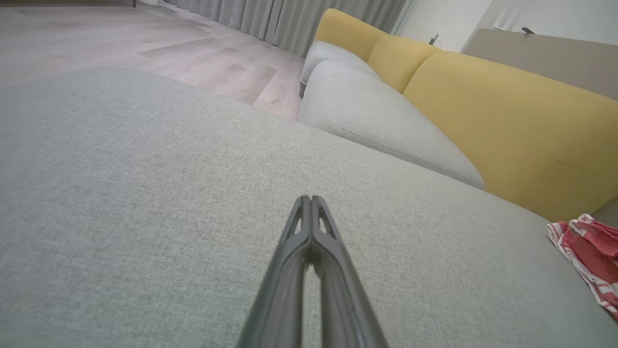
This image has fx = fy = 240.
camera to point (520, 20) distance pls
Use metres. Format: JSON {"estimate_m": 1.400}
Depth check: which is nearer the camera, the yellow backrest seen at (507, 125) or point (391, 184)? Format: JSON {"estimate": "point (391, 184)"}
How far apart, point to point, are point (520, 20) and the yellow backrest seen at (507, 125) in metres? Format: JSON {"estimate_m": 1.271}
Along the optical axis, what's the offset from point (526, 324) to point (340, 31) in metres? Format: JSON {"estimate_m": 2.199}
If you measured from the camera, would point (362, 223) or point (526, 165) be closer? Format: JSON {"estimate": "point (362, 223)"}
